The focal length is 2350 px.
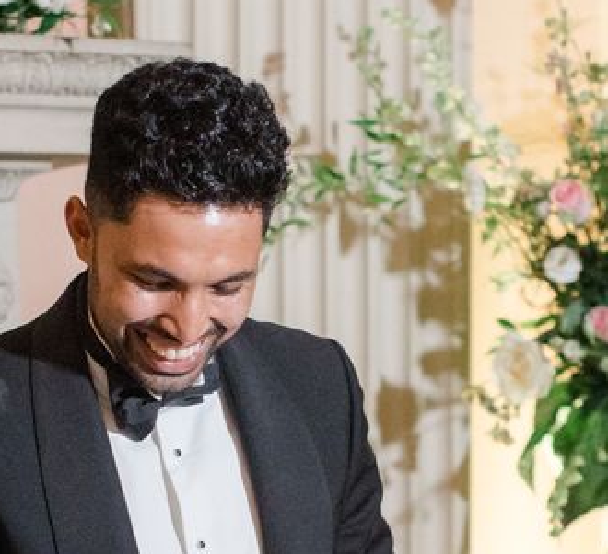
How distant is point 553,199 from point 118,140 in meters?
1.89

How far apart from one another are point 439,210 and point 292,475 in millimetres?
2016

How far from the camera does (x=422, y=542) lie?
4.29 m

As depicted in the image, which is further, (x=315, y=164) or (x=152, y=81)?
(x=315, y=164)

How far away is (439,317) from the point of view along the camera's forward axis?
4.32 m

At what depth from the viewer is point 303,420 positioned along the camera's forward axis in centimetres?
241

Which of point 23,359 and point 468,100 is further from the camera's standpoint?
point 468,100

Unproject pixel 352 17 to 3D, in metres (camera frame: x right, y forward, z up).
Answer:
(0.09, 4.27, 0.47)

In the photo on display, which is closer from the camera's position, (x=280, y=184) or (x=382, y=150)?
(x=280, y=184)

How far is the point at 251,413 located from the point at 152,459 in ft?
0.36

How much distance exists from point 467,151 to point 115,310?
2.20 meters

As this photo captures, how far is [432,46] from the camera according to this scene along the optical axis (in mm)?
4175

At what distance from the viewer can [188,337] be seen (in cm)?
212

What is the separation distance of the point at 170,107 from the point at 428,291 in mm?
2228

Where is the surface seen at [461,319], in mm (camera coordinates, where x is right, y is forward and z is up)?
(289, 4331, -77)

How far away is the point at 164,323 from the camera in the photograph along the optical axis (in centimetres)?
213

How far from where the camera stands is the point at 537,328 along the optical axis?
412cm

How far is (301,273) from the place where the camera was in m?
4.22

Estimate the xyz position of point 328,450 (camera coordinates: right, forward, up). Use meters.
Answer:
(0.03, 2.43, -0.18)

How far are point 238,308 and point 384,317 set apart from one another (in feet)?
6.98

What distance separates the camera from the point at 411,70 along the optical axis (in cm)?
429
